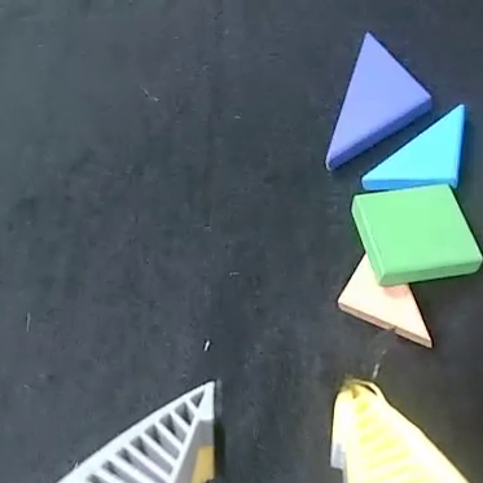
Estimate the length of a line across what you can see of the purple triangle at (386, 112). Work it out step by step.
Actual size ~ 2.9 cm
Endpoints: (344, 99), (412, 121)
Size in the image = sqrt((412 - 344)**2 + (121 - 99)**2) = 71 px
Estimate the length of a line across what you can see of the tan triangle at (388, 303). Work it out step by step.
Actual size ~ 3.0 cm
Endpoints: (349, 280), (425, 326)
Size in the image = sqrt((425 - 349)**2 + (326 - 280)**2) = 89 px
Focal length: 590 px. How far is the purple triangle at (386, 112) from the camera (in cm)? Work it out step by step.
Depth = focal length * actual size / size in the image = 590 * 2.9 / 71 = 24.1 cm
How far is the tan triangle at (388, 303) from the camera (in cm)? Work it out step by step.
Depth = focal length * actual size / size in the image = 590 * 3.0 / 89 = 19.9 cm
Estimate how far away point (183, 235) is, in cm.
24.3
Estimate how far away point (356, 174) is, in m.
0.23
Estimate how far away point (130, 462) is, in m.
0.10
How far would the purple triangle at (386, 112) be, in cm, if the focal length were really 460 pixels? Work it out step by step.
Depth = focal length * actual size / size in the image = 460 * 2.9 / 71 = 18.8 cm
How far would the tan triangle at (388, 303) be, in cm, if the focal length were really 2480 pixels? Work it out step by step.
Depth = focal length * actual size / size in the image = 2480 * 3.0 / 89 = 83.6 cm
